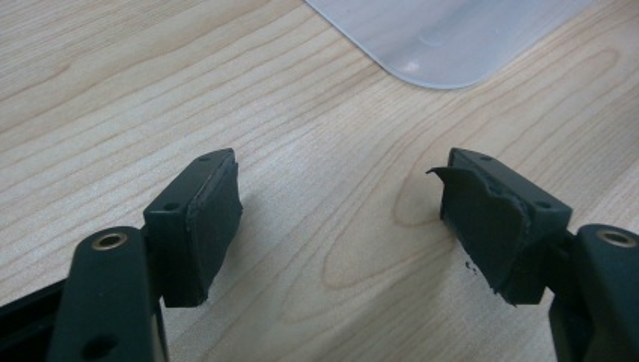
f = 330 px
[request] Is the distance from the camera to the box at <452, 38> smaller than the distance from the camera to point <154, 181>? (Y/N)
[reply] N.
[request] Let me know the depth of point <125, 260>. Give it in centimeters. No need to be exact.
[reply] I'd say 6 centimeters.
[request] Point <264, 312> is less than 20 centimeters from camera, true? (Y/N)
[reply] Y.
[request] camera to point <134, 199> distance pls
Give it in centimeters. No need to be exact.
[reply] It's roughly 11 centimeters from the lens.
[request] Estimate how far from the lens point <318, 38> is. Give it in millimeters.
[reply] It's about 141 millimeters away.
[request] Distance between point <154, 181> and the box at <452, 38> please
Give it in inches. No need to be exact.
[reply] About 5 inches apart.
